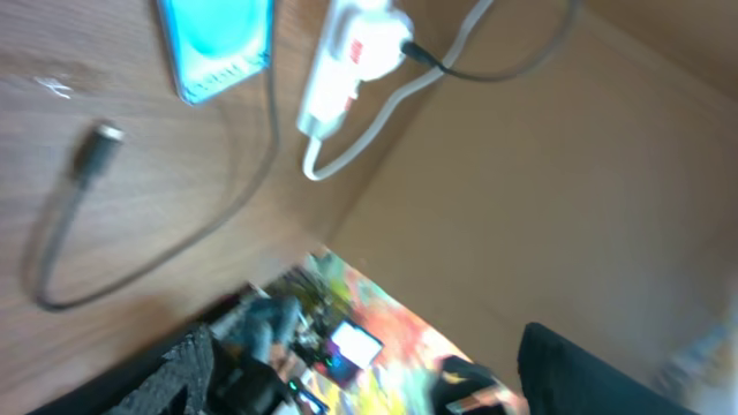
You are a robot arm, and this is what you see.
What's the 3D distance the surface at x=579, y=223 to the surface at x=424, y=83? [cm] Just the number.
45.8
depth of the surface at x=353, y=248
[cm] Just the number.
100.4
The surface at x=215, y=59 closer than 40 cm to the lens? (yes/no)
Yes.
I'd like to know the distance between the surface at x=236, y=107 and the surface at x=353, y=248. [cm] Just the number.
74.0
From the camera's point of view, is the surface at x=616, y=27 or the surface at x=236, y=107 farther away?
surface at x=616, y=27
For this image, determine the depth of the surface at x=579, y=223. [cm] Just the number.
81.8
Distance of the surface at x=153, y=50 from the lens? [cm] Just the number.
19.5
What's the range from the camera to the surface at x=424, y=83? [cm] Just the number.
72.7
